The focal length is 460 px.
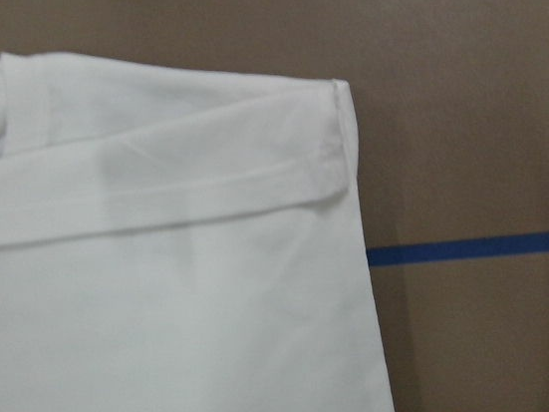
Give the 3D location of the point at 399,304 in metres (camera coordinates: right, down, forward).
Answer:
(0.060, 0.048, 0.222)

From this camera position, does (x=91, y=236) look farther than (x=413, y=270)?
Yes

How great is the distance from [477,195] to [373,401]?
10.9 cm

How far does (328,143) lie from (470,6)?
9.3cm

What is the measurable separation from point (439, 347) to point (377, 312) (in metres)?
0.033

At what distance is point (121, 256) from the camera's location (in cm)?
24.3

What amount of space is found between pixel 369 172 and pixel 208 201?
0.081m

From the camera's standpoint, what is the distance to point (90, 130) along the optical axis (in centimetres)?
24.4

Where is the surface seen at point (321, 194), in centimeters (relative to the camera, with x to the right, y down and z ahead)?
(2.3, -0.6, 22.1)

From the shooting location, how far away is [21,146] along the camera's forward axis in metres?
0.253

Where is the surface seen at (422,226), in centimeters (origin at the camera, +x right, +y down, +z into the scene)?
(7.1, 1.0, 21.9)

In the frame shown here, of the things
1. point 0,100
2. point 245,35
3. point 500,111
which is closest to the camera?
point 500,111

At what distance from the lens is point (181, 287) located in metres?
0.236

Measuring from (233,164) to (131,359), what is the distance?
114 millimetres

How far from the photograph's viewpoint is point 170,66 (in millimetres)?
239

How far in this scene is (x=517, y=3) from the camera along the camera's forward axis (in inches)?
8.23

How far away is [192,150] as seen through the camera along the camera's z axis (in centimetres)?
23.2

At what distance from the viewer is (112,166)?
0.791 ft

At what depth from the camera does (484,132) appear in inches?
8.39

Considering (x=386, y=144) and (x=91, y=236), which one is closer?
(x=386, y=144)

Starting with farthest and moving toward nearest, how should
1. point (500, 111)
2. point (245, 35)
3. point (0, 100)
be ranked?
point (0, 100), point (245, 35), point (500, 111)

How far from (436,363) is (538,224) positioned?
8.0 cm

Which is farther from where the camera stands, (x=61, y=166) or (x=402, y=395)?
(x=61, y=166)
